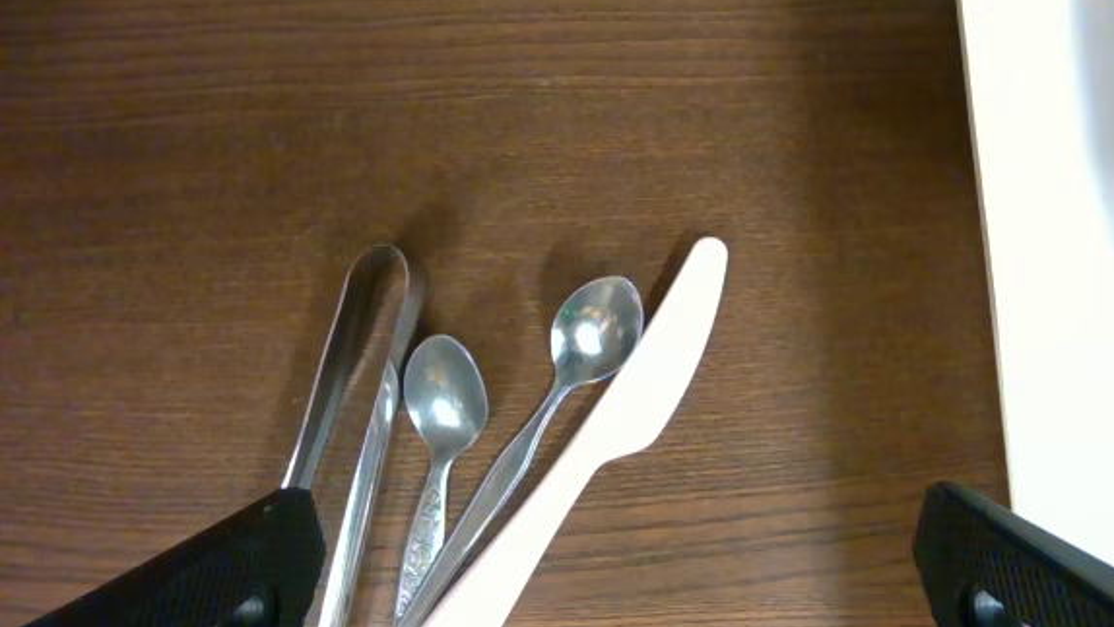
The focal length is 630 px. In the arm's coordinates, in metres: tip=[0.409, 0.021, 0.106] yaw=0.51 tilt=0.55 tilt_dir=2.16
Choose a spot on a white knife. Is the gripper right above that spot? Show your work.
White knife: at (627, 420)
Going straight down, the gripper lands at: (634, 432)
Offset right in the picture ≈ -0.003 m
Offset up in the picture ≈ 0.004 m
Picture right, in the arm's axes = (cos(yaw), sin(yaw)) = (cos(0.51), sin(0.51)) = (0.873, 0.488)
Picture up, in the arm's axes = (-sin(yaw), cos(yaw)) = (-0.488, 0.873)
Move = offset right × picture right + offset up × picture up = -0.003 × (0.873, 0.488) + 0.004 × (-0.488, 0.873) = (-0.005, 0.002) m
New position = tip + move = (0.409, 0.021) + (-0.005, 0.002) = (0.404, 0.023) m
Length of the move = √((-0.005)² + 0.002²) = 0.005 m
Lined up (within 0.02 m)? 0.005 < 0.02, so yes
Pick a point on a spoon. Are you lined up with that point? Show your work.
Spoon: at (596, 325)
Going straight down, the gripper lands at: (634, 432)
Offset right in the picture ≈ -0.012 m
Offset up in the picture ≈ 0.034 m
Picture right, in the arm's axes = (cos(yaw), sin(yaw)) = (cos(0.51), sin(0.51)) = (0.873, 0.488)
Picture up, in the arm's axes = (-sin(yaw), cos(yaw)) = (-0.488, 0.873)
Move = offset right × picture right + offset up × picture up = -0.012 × (0.873, 0.488) + 0.034 × (-0.488, 0.873) = (-0.027, 0.024) m
New position = tip + move = (0.409, 0.021) + (-0.027, 0.024) = (0.382, 0.045) m
Length of the move = √((-0.027)² + 0.024²) = 0.036 m
Lined up (within 0.02 m)? 0.036 ≥ 0.02, so no
